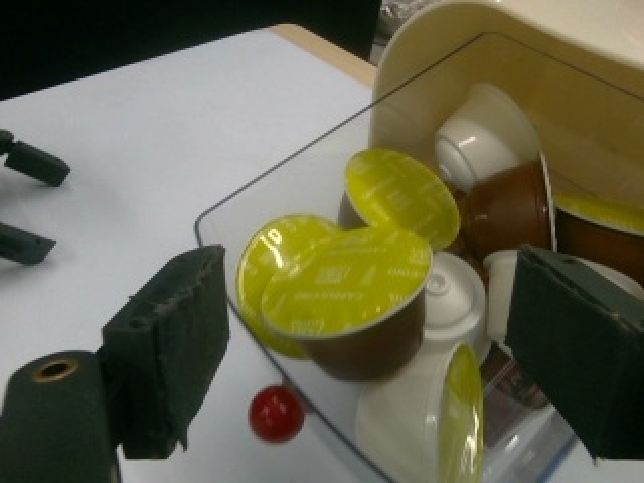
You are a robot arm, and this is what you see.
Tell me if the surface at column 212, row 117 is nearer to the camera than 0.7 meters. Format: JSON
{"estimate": true}
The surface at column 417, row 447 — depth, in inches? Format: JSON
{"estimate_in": 5}
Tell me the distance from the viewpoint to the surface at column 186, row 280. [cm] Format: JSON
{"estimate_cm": 8}
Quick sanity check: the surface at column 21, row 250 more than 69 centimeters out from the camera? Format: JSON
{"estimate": false}
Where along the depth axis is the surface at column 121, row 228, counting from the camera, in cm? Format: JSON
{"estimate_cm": 33}
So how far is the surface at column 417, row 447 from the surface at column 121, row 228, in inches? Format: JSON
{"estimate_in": 11}
